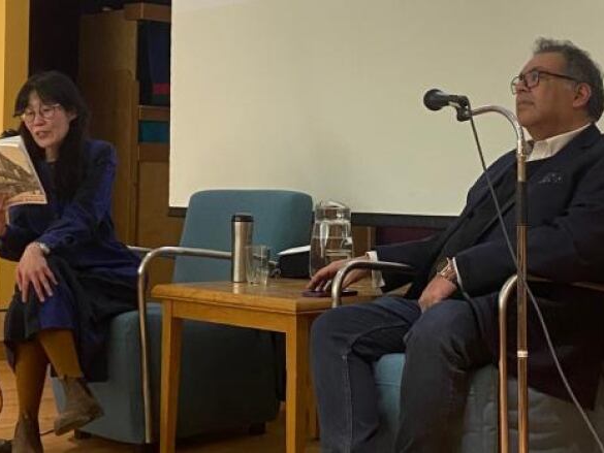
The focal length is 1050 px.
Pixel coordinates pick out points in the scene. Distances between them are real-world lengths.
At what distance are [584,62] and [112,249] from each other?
1528 millimetres

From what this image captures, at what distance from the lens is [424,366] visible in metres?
2.24

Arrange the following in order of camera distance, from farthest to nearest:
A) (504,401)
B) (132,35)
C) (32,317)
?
(132,35), (32,317), (504,401)

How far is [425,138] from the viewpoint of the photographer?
321 centimetres

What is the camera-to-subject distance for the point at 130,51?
216 inches

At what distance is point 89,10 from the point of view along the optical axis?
577 cm

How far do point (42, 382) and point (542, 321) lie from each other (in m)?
1.53

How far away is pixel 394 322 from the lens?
8.26 feet

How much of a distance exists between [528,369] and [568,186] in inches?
17.6

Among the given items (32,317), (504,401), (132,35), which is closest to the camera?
(504,401)

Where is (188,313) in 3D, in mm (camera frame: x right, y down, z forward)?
(-313, 239, 2893)

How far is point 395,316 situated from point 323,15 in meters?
1.37

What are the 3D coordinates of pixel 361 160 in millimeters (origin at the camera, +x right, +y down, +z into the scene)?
(196, -216, 3416)

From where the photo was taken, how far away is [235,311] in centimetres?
273

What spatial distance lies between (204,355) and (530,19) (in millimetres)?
1412

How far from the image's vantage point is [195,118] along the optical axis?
4.08 m

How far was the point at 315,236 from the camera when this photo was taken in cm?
307

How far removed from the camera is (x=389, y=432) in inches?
93.6

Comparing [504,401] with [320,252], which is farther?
[320,252]

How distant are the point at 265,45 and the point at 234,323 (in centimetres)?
136

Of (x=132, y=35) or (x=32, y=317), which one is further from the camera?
(x=132, y=35)

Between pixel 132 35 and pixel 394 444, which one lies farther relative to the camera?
pixel 132 35

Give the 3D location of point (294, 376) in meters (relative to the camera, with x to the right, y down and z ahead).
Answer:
(-0.02, 0.37, 2.59)
